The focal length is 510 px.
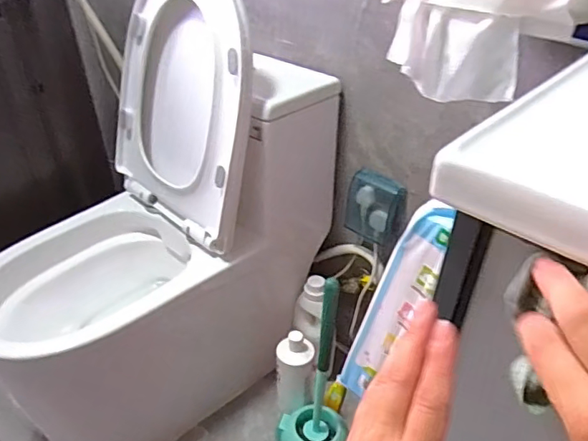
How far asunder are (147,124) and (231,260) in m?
0.326

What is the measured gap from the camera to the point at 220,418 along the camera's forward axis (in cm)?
109.5

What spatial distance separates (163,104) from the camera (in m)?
1.019

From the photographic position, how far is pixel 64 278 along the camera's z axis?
99.5 centimetres

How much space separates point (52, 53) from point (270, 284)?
640mm

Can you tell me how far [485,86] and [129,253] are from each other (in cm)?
77.6

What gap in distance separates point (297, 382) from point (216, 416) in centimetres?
24.9

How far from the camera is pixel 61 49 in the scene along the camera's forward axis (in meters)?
1.058

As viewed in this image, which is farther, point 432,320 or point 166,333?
point 166,333

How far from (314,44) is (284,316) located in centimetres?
55.4

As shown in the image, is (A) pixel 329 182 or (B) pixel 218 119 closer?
(B) pixel 218 119

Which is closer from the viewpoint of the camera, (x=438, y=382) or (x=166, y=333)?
(x=438, y=382)

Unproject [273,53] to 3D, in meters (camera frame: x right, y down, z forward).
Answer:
(-0.045, -0.318, 1.037)

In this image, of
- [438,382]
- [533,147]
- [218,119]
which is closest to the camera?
[438,382]

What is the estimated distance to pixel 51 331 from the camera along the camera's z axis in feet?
3.202

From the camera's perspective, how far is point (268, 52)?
104.1 cm

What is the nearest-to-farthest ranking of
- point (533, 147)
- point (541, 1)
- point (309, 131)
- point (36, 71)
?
point (533, 147), point (541, 1), point (309, 131), point (36, 71)

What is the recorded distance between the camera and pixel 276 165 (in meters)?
0.924

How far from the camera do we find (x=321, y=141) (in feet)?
3.188

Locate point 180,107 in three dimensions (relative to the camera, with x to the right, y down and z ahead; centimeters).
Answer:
(-22.6, -21.5, 101.3)

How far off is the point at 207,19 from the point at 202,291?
0.469m

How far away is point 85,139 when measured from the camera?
1.179 meters

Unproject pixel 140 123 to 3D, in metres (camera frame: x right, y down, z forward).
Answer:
(-0.311, -0.188, 1.033)
